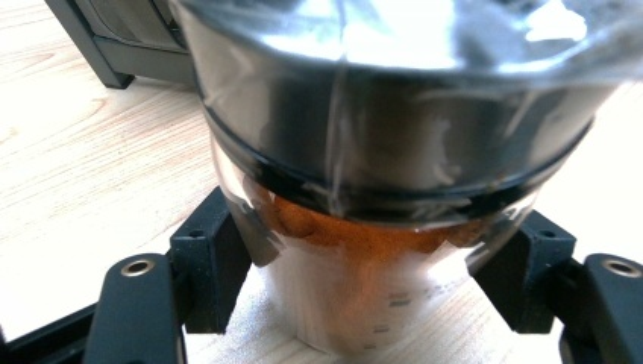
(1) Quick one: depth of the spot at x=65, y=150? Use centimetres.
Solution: 16.4 cm
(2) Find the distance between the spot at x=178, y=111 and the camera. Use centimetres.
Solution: 18.2 cm
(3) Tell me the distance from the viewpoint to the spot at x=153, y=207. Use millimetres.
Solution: 146 mm
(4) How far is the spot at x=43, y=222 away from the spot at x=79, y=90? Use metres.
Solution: 0.091 m
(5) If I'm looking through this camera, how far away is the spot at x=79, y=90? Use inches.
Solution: 7.5 in
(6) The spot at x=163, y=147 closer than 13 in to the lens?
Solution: Yep
